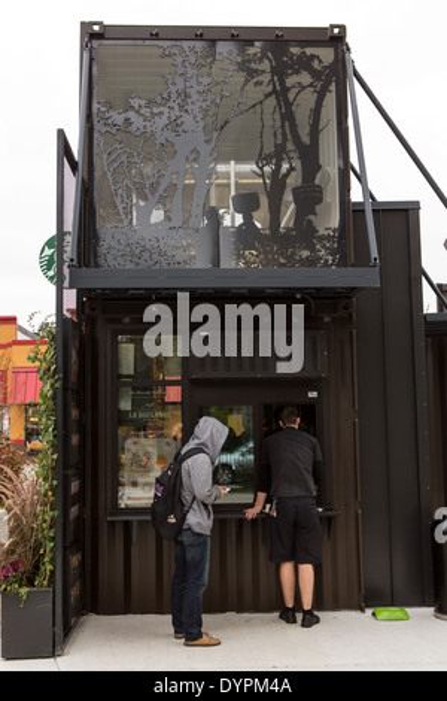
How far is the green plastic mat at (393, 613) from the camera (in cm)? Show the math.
Edge pixels: (371, 614), (409, 614)
True size ≈ 33.5 cm
Size in the image = 409 - 371 = 38 px
Focal length ≈ 730 px
Distance from the camera = focal length × true size / size in the image = 730 × 33.5 / 38 = 643.6 cm
